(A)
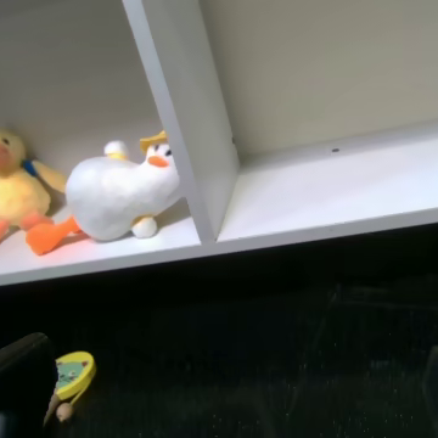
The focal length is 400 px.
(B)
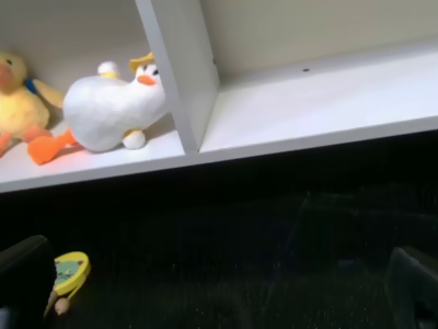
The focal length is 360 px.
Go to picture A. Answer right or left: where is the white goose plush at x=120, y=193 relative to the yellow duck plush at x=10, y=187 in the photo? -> Right.
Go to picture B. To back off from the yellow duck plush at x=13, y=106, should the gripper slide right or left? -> Right.
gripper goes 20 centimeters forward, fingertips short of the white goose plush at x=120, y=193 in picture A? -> Yes.
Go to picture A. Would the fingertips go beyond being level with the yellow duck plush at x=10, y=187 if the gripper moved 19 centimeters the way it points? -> No.
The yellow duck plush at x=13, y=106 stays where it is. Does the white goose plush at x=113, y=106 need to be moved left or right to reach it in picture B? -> Left.
